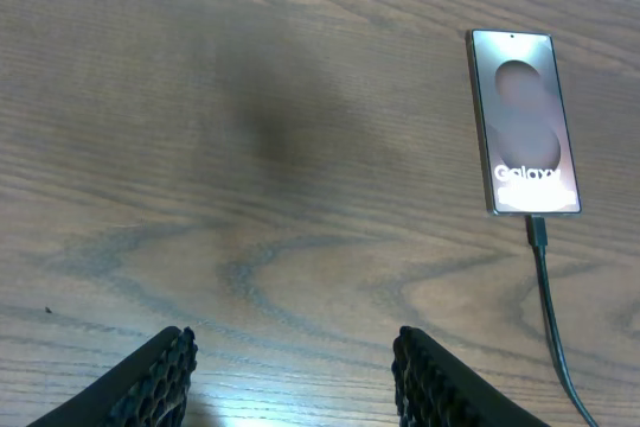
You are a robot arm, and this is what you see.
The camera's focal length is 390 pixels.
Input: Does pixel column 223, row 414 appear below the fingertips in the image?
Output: yes
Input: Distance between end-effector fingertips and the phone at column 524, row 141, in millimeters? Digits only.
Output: 297
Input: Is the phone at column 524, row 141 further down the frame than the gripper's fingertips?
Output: no
